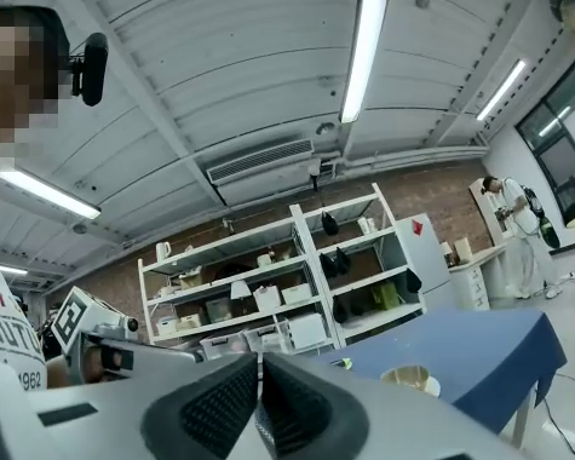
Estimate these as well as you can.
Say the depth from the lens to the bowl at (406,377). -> ~32.1 cm
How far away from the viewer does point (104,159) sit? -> ~131.0 cm
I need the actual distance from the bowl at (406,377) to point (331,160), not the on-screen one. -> ~246.2 cm
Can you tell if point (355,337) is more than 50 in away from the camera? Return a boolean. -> True
